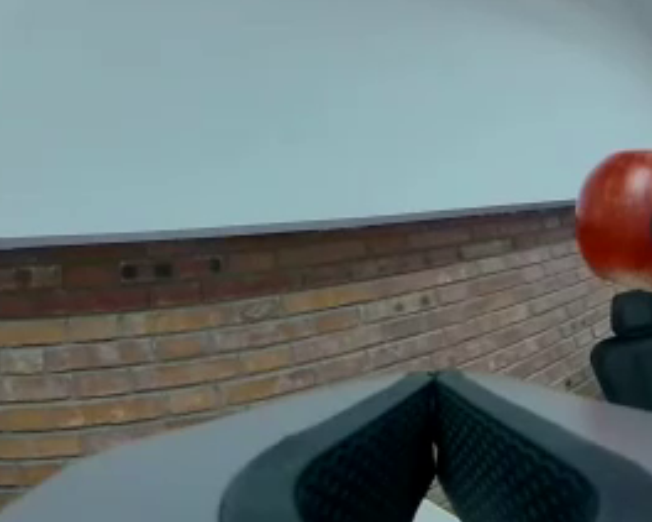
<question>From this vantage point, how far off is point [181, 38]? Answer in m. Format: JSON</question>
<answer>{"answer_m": 0.816}</answer>
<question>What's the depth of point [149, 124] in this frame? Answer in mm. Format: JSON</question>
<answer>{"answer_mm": 767}</answer>
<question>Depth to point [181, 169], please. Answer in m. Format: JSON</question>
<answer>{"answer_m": 0.773}</answer>
